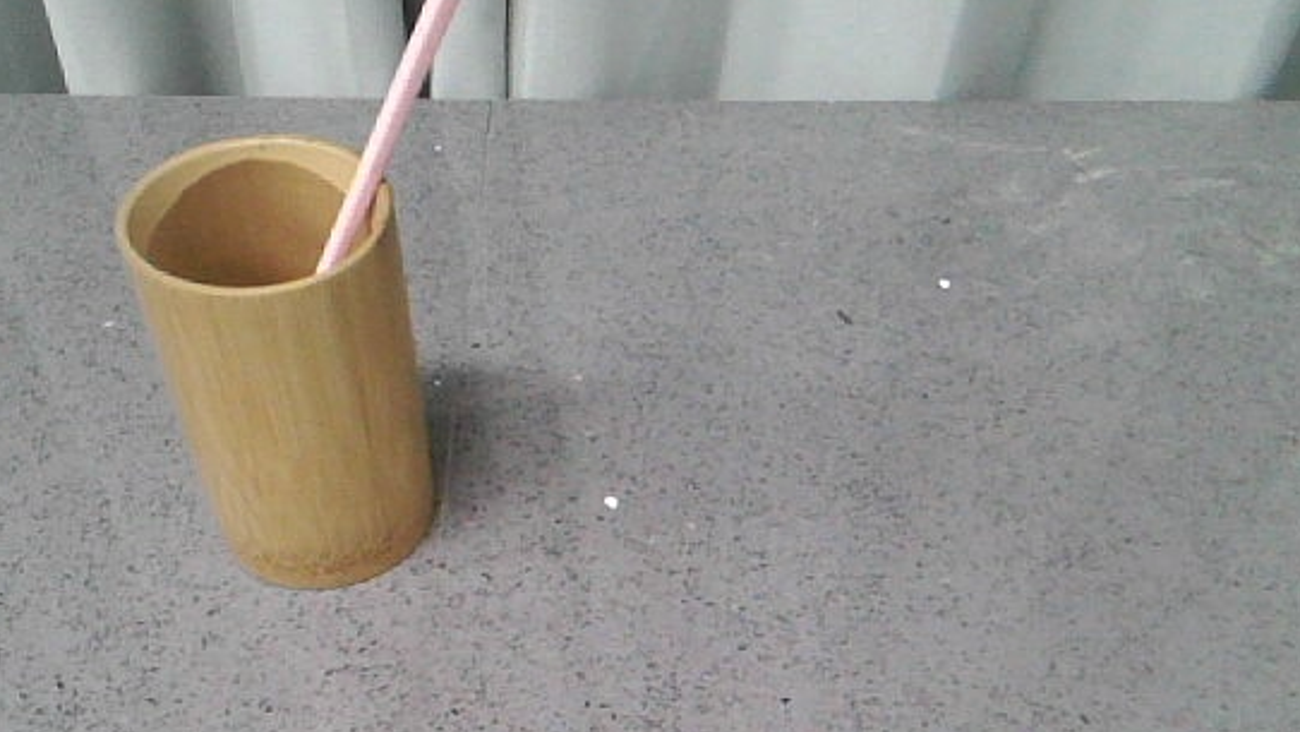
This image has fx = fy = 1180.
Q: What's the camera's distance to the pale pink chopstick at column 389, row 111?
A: 33.7 centimetres
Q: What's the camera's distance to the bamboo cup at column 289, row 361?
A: 33.1 centimetres
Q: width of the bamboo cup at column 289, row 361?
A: 7.3 centimetres
